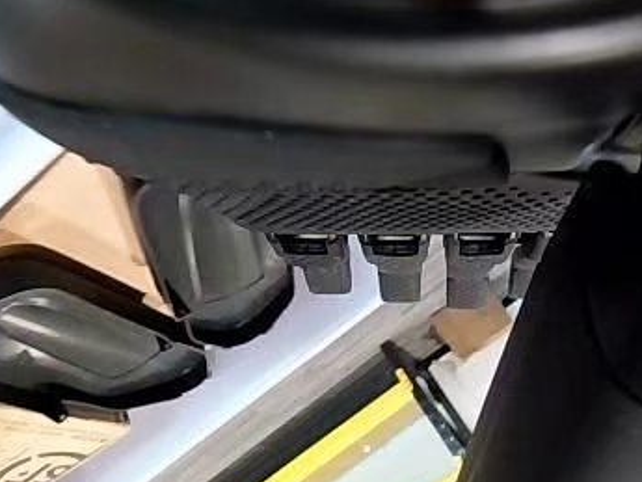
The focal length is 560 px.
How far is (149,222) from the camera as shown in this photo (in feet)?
1.622

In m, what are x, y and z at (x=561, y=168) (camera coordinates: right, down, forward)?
(0.029, -0.009, 0.066)

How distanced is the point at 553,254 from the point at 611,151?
0.50 inches

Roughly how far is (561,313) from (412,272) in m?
0.117

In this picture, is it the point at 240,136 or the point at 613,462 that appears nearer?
the point at 613,462

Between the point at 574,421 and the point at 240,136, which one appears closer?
the point at 574,421

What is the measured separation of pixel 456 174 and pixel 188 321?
1.878ft

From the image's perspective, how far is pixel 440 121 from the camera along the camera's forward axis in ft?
0.219

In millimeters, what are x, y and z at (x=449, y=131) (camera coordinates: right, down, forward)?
(15, -13, 68)

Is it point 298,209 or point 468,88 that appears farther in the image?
point 298,209

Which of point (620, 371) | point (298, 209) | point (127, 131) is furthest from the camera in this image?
point (298, 209)

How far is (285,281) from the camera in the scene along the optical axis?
631mm

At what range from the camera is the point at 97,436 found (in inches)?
25.70

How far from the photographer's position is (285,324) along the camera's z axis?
68.1 centimetres

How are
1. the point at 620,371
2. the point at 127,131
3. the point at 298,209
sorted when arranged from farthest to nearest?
the point at 298,209 → the point at 127,131 → the point at 620,371

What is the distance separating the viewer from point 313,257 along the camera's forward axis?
15.2 cm

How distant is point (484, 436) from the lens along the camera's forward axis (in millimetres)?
67

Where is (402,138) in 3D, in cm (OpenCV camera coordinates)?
(1.0, -1.2, 6.9)

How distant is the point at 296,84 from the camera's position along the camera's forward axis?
0.067m

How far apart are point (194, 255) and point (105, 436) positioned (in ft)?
0.865

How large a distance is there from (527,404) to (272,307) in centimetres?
59.2

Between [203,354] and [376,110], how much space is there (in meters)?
0.633

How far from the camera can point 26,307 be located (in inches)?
19.55
